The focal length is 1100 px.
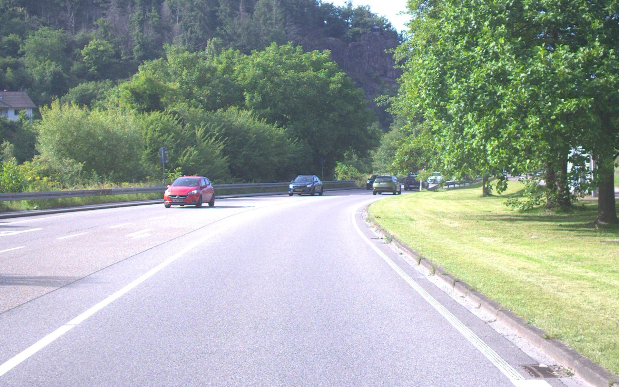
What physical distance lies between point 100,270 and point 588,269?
768cm

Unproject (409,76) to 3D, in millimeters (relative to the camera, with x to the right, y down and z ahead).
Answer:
(3540, -3874, 38220)

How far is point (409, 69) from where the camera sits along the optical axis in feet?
126

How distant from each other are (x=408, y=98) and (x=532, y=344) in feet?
96.8

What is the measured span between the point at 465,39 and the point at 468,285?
548 inches

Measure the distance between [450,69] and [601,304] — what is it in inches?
646

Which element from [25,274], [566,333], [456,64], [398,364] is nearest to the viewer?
[398,364]

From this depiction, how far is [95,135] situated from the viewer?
6521 cm

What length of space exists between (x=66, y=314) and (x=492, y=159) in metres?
16.0

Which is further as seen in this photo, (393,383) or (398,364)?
(398,364)

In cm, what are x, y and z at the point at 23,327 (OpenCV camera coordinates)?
(-285, 138, 1111)

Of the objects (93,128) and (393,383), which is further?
(93,128)

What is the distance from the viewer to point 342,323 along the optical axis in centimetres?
1158

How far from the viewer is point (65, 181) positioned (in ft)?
194

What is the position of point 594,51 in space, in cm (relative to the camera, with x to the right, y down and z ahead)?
(669, -319, 2571)

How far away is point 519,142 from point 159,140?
5198cm

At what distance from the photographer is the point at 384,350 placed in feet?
31.6

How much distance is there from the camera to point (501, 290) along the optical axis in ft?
44.4

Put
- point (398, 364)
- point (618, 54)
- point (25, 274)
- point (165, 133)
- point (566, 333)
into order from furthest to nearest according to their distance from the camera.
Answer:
point (165, 133) → point (618, 54) → point (25, 274) → point (566, 333) → point (398, 364)

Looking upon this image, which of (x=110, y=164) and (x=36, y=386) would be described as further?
(x=110, y=164)

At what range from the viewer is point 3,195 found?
137 feet

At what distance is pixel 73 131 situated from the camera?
6494cm

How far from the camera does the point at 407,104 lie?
36462 mm
